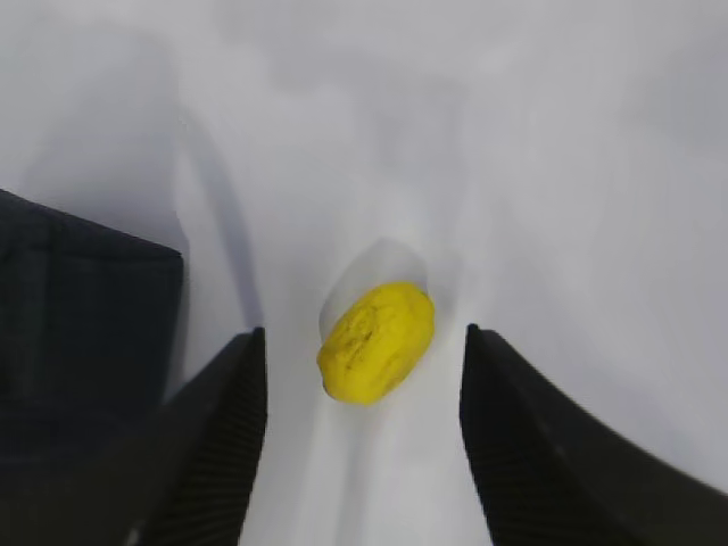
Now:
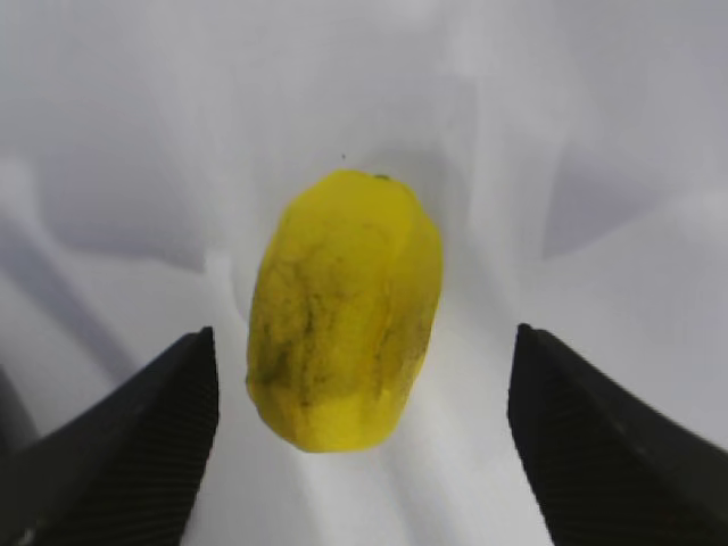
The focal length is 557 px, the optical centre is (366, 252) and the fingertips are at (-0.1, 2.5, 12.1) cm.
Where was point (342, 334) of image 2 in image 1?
[380, 345]
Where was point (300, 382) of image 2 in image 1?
[351, 357]
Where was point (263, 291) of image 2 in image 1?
[354, 313]
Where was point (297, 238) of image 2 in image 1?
[380, 300]
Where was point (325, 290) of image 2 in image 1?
[382, 325]
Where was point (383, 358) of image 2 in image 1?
[391, 365]
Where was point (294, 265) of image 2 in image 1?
[374, 308]
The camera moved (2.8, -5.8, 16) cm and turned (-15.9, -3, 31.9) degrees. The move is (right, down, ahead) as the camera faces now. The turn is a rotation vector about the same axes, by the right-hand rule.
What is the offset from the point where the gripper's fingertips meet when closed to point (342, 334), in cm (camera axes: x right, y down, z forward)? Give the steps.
Same point in image 1: (380, 345)
Lens distortion: small
Without the rotation = (380, 345) rotated by (15.9, 3, -31.9) degrees = (413, 168)
Shift in y = 168 - 334 = -166 px
Pixels from centre = 168 - 252 = -84 px
Depth = (focal length * move down - pixels from centre * move ahead) / shift = (557 * (-5.8) - (-84) * 16) / (-166) = (-3230.6 - (-1344)) / (-166) = -1886.6 / (-166) = 11.4 cm
Right of the camera = (x - centre x) * depth / focal length = (342 - 366) * 11.4 / 557 = -0.5 cm
Down from the camera = (y - centre y) * depth / focal length = (334 - 252) * 11.4 / 557 = 1.7 cm
From the fingertips = (right, down, depth) - fingertips = (-0.5, 1.7, 11.4) - (-0.1, 2.5, 12.1) = (-0.4, -0.8, -0.7) cm
Would the fingertips close on that exact spot? maybe
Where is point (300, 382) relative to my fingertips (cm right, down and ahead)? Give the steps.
Same point in image 1: (351, 357)
Lens distortion: small
Without the rotation = (351, 357) rotated by (15.9, 3, -31.9) degrees = (394, 193)
Shift in y = 193 - 382 = -189 px
Pixels from centre = 193 - 252 = -59 px
Depth = (focal length * move down - pixels from centre * move ahead) / shift = (557 * (-5.8) - (-59) * 16) / (-189) = (-3230.6 - (-944)) / (-189) = -2286.6 / (-189) = 12.1 cm
Right of the camera = (x - centre x) * depth / focal length = (300 - 366) * 12.1 / 557 = -1.4 cm
Down from the camera = (y - centre y) * depth / focal length = (382 - 252) * 12.1 / 557 = 2.8 cm
From the fingertips = (right, down, depth) - fingertips = (-1.4, 2.8, 12.1) - (-0.1, 2.5, 12.1) = (-1.3, 0.3, 0.0) cm
Would the fingertips close on that exact spot? yes
